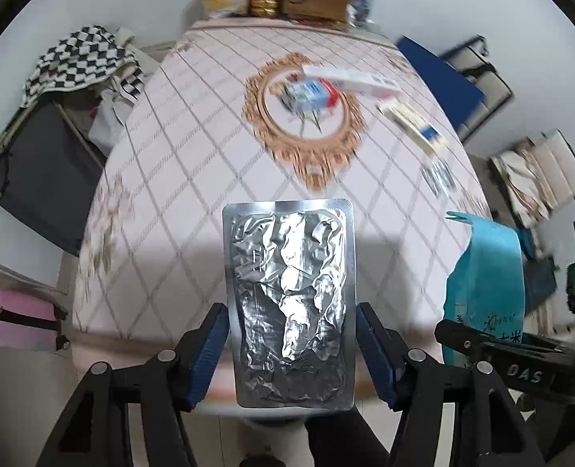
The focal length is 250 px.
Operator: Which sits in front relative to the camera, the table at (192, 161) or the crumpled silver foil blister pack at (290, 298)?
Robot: crumpled silver foil blister pack
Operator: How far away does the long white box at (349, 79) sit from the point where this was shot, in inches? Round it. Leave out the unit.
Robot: 17
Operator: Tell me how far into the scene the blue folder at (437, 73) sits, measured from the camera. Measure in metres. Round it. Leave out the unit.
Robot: 0.73
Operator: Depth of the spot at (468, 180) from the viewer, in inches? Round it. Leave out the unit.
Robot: 16
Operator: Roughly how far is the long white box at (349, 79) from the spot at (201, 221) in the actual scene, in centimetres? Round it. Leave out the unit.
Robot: 40
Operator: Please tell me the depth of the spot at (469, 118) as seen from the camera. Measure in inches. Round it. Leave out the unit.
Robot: 29
